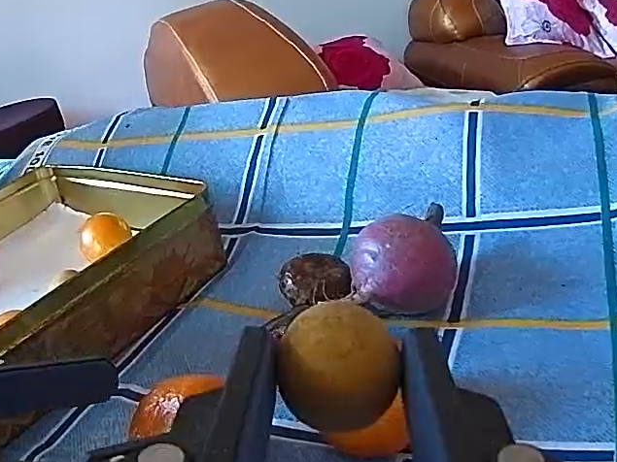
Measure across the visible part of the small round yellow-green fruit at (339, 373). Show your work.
Physical size ≈ 2.7 cm
Endpoints: (339, 300), (339, 431)
Apparent size = 431 - 300 = 131 px
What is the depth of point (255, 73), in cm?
131.8
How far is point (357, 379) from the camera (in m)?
0.111
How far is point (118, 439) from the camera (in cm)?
23.0
